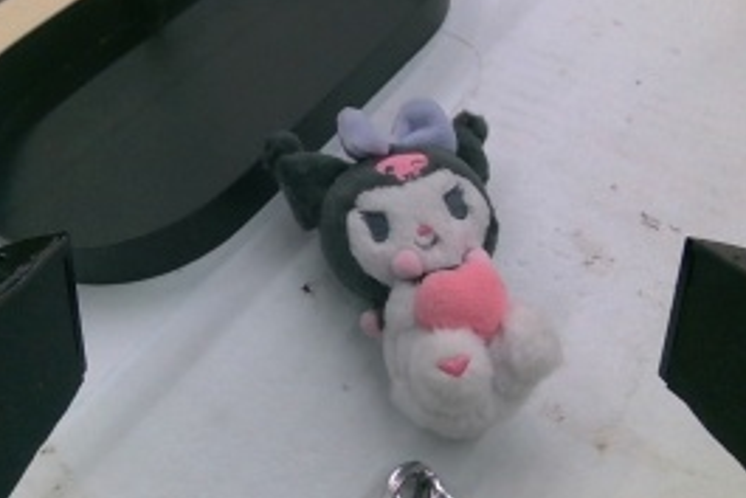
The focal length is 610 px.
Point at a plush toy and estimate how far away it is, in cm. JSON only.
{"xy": [398, 212], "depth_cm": 20.3}
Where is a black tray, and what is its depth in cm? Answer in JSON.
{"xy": [254, 26], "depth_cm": 34.4}
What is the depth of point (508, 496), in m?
0.201
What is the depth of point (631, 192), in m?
0.264
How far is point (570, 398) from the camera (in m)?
0.217
